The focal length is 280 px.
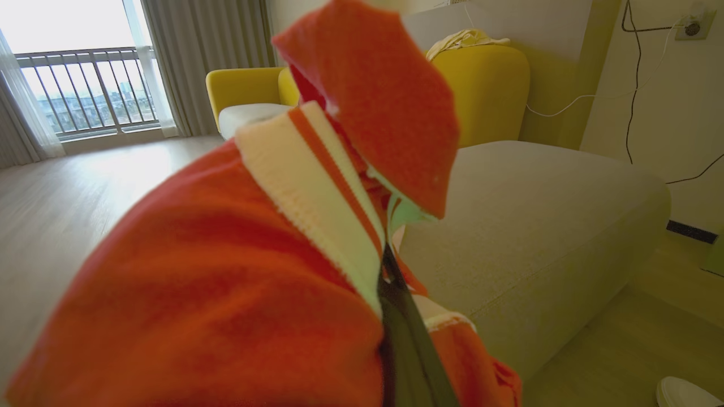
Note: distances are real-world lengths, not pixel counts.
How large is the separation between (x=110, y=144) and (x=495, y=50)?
350.4 centimetres

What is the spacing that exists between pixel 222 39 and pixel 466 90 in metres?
3.059

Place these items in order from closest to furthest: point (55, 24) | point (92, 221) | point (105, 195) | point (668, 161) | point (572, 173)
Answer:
point (572, 173), point (668, 161), point (92, 221), point (105, 195), point (55, 24)

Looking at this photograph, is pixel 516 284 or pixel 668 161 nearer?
pixel 516 284

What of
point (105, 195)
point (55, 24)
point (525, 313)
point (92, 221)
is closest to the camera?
point (525, 313)

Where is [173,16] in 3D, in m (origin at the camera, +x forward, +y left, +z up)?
(2.708, 1.874, 1.878)

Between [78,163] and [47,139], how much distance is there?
23.66 inches

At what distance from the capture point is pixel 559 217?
1.439ft

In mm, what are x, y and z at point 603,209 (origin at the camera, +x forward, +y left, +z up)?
(470, -415, -10)

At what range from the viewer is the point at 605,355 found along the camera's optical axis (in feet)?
2.018

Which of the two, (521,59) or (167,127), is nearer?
(521,59)

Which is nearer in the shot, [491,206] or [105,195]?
[491,206]

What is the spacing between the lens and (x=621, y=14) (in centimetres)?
90.4

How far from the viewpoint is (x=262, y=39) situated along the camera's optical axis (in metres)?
3.182

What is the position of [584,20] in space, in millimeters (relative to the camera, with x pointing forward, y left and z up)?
(857, -711, 585)

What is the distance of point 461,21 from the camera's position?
1.204 meters

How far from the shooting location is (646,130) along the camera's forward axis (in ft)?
3.083

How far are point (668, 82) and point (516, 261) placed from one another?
107.2cm

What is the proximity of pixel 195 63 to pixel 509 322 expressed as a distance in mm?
3653

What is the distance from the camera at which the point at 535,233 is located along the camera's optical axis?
0.403 metres

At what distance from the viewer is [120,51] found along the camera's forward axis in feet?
8.855

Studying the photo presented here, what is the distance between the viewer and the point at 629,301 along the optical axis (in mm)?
742

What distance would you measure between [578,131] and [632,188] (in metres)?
0.654
